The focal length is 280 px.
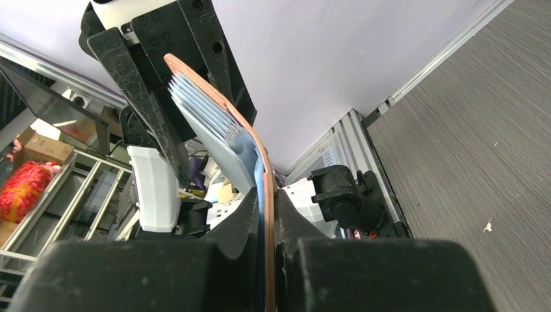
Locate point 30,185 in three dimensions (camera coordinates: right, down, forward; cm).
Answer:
(-270.4, 29.1, 310.7)

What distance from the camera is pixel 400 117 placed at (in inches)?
22.55

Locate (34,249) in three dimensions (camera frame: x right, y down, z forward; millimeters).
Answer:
(-2618, 997, 3067)

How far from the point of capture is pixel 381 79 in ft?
2.197

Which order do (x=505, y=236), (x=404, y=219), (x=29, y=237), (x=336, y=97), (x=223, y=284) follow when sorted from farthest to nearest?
(x=29, y=237), (x=336, y=97), (x=404, y=219), (x=505, y=236), (x=223, y=284)

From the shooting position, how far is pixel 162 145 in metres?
0.181

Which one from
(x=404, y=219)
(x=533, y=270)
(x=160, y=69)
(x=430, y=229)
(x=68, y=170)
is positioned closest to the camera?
(x=160, y=69)

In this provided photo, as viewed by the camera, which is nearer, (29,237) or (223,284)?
(223,284)

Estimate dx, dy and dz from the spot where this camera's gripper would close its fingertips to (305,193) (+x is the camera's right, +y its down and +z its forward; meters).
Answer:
(0.056, 0.036, 0.303)

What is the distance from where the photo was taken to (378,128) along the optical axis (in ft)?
2.018

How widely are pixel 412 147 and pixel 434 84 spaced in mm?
135

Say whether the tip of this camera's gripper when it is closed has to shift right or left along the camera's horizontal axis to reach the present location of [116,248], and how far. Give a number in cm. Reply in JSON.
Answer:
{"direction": "left", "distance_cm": 1.6}

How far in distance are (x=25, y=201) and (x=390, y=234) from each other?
151.92 inches

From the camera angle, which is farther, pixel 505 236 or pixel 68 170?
pixel 68 170

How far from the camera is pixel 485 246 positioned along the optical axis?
0.357m

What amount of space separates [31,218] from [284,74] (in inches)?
145.71

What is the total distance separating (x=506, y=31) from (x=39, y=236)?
165.28 inches

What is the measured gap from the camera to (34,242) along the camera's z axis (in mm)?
3099

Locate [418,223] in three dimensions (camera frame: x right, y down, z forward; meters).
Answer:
(0.234, 0.103, 0.446)

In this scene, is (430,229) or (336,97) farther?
(336,97)

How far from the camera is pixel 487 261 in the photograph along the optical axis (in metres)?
0.348

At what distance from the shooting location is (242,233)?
8.4cm

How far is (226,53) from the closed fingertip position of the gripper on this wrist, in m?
0.123

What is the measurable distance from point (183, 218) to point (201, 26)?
1.206 ft

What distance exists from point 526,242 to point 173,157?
0.400 meters

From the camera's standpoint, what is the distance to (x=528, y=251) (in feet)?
1.052

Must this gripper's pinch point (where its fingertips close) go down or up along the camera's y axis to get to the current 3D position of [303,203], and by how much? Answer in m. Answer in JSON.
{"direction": "down", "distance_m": 0.051}
